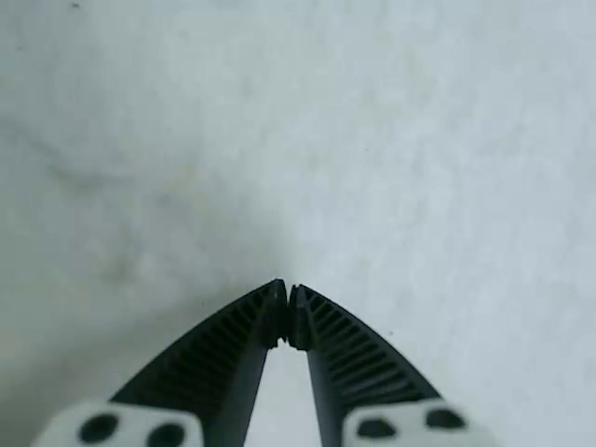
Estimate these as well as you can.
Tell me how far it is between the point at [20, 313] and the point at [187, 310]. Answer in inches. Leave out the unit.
1.9
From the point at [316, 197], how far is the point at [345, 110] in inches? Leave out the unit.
1.3
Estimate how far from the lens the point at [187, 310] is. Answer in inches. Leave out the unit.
5.5
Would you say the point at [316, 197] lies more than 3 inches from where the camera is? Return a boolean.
true
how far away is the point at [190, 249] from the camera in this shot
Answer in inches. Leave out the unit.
5.4
